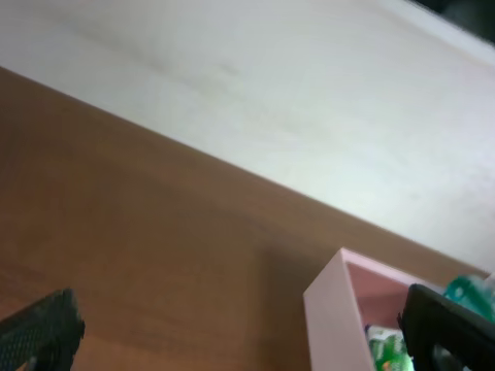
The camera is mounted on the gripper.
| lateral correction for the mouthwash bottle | right |
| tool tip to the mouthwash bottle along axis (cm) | 22 |
